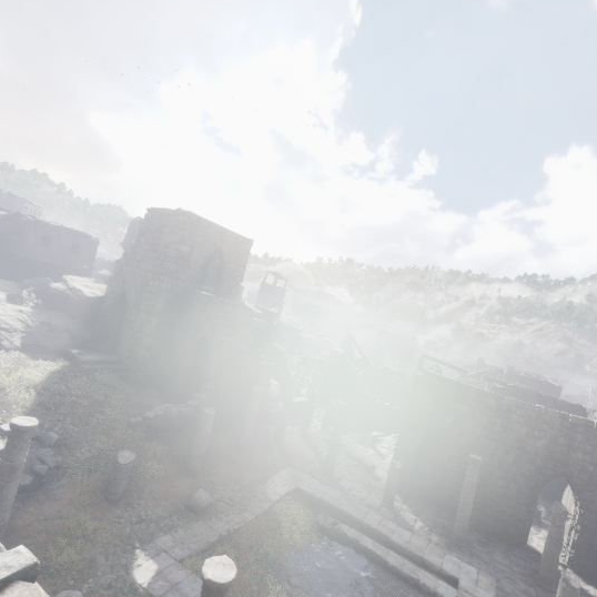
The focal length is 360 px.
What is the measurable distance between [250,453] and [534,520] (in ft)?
55.8

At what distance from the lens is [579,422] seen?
16751 millimetres

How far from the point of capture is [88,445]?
47.4 feet

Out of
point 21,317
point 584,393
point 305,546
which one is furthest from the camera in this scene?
point 584,393

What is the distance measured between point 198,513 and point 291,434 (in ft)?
36.3

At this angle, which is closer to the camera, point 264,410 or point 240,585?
point 240,585

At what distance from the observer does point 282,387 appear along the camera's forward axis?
37215 millimetres

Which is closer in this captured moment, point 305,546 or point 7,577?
point 7,577

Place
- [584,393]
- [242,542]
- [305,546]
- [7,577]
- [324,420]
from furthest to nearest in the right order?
[584,393]
[324,420]
[305,546]
[242,542]
[7,577]

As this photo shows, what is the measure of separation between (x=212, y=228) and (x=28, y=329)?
39.2ft

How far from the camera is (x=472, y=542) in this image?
54.9 feet

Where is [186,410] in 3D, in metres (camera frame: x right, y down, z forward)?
(-5.43, 5.47, 18.11)

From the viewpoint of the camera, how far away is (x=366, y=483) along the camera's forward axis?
20026 millimetres

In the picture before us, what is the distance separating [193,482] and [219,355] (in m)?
6.67

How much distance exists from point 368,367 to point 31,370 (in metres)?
31.6

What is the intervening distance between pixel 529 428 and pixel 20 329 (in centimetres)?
2819

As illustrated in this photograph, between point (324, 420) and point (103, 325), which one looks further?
point (324, 420)

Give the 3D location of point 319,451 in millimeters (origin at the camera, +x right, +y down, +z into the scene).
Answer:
(1360, 9547, 22592)

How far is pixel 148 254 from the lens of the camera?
76.0ft

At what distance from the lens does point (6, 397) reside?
48.4ft

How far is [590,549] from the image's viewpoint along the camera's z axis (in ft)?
52.4

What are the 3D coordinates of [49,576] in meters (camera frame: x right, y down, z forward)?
(-6.26, 7.01, 9.67)

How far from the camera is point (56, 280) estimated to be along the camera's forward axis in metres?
32.8
